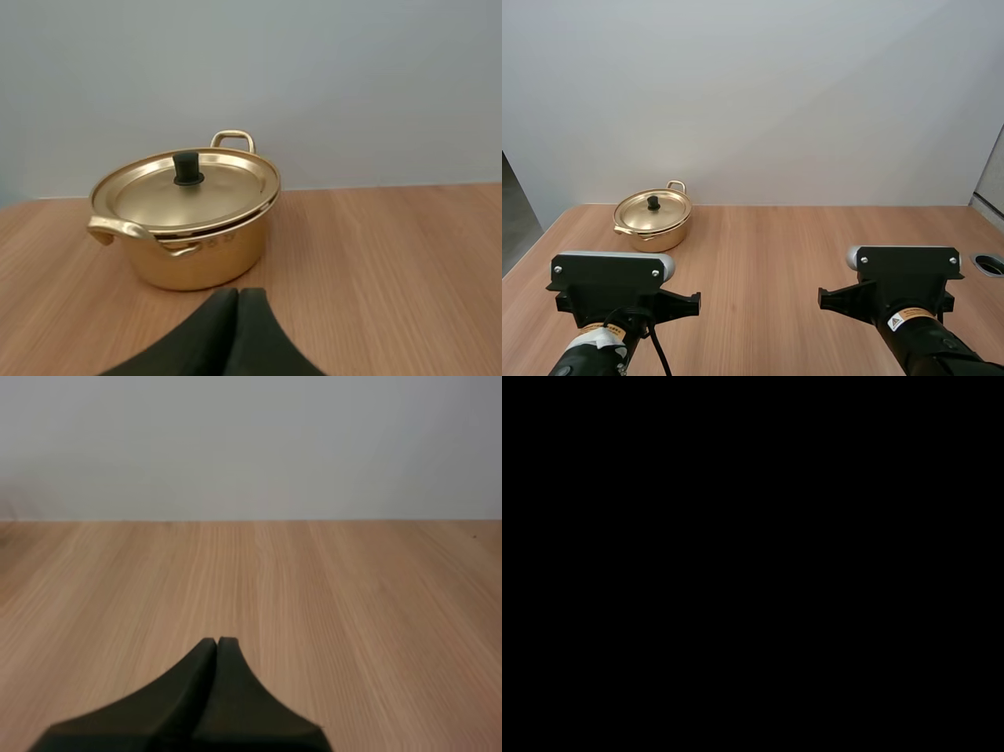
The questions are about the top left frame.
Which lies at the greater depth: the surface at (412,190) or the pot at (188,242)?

The surface at (412,190).

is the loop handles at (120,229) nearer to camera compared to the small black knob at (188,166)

Yep.

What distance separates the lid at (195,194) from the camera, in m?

The depth is 0.333 meters.

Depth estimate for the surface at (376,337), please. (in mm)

It's about 276 millimeters away.

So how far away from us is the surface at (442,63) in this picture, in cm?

42.0 centimeters, roughly.

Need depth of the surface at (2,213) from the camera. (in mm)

Somewhere near 498 millimeters.

